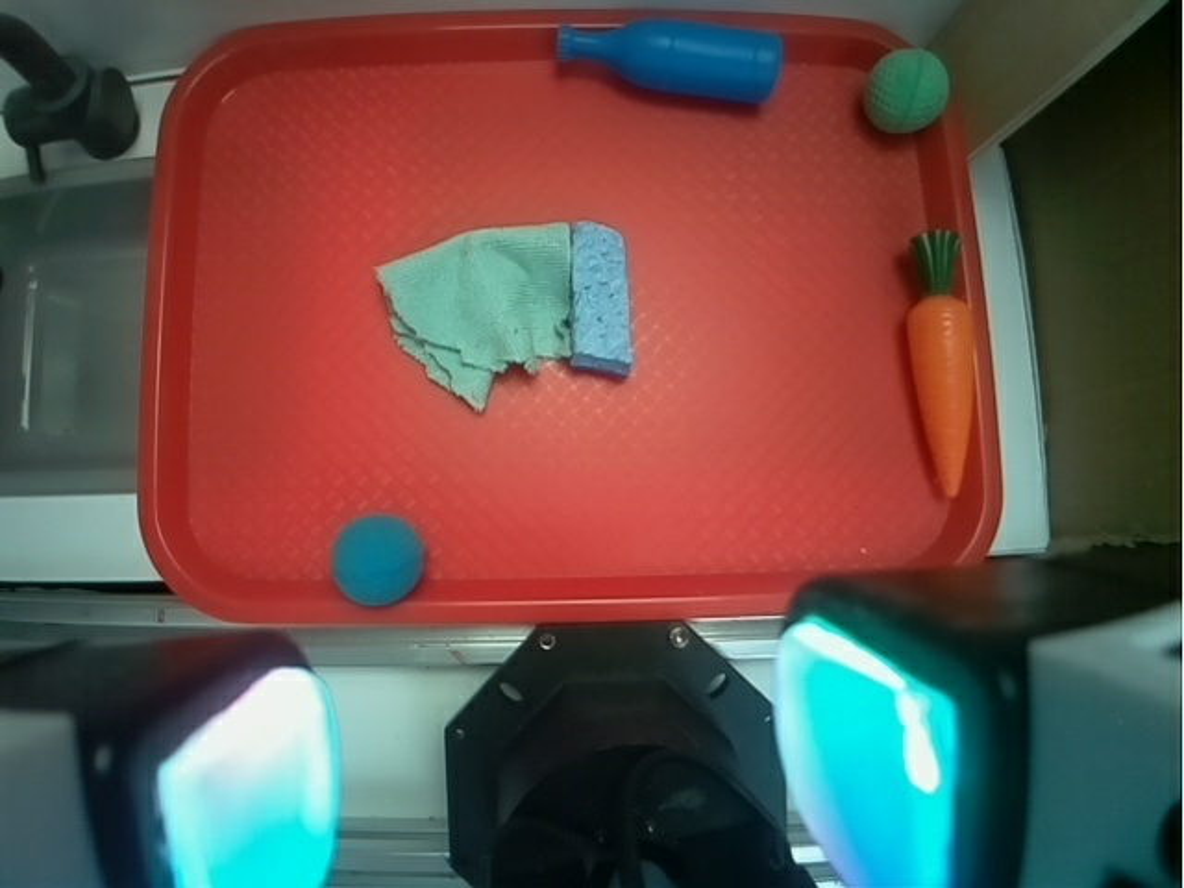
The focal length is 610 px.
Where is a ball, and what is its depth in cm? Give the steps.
Location: (378, 561)
Opposite edges: (332, 561), (424, 561)
Size in the image = 424 - 332 = 92 px
True size ~ 4.2 cm
Distance from the camera = focal length * true size / size in the image = 610 * 4.2 / 92 = 27.8 cm
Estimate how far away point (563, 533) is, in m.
0.301
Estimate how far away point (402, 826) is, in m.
0.286
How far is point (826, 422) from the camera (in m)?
0.305
